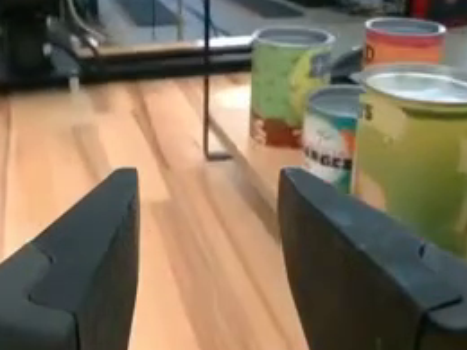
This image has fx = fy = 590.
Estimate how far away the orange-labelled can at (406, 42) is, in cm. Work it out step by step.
True size ≈ 5.8 cm
Edge pixels: (365, 42), (442, 42)
Size in pixels = 442 − 365 = 77 px
Depth = focal length × true size ÷ size in pixels = 590 × 5.8 ÷ 77 = 44.4 cm
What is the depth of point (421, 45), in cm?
46.3
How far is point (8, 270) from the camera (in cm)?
6.8
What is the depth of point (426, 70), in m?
0.339
